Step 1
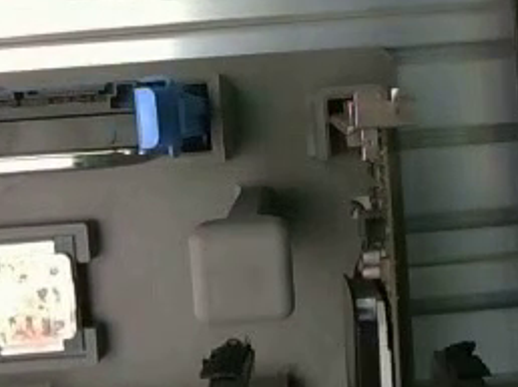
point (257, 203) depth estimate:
30.0 cm.
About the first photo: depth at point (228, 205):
36.9 cm.
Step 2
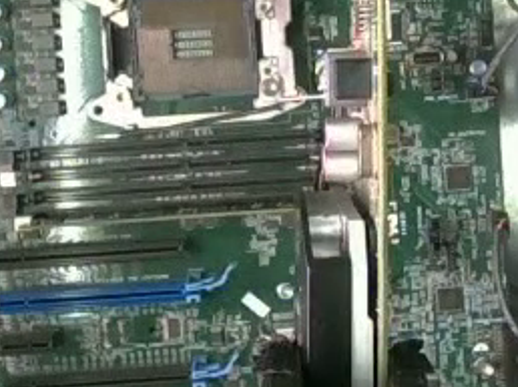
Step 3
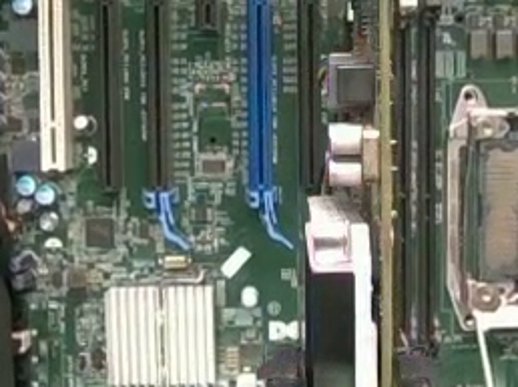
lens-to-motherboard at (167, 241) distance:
33.1 cm.
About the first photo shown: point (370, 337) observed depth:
29.6 cm.
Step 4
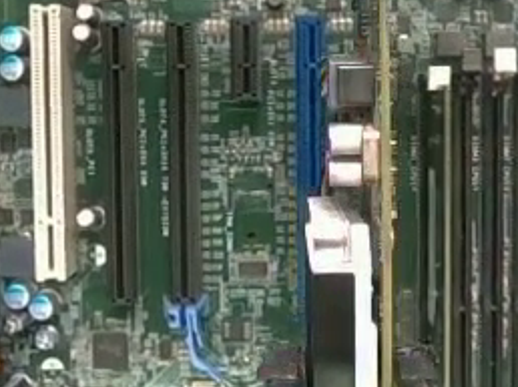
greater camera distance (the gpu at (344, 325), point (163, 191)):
Point (163, 191).
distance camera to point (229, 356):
26.5 cm.
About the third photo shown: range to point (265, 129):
32.0 cm.
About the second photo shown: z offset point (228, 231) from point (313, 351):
23.9 cm.
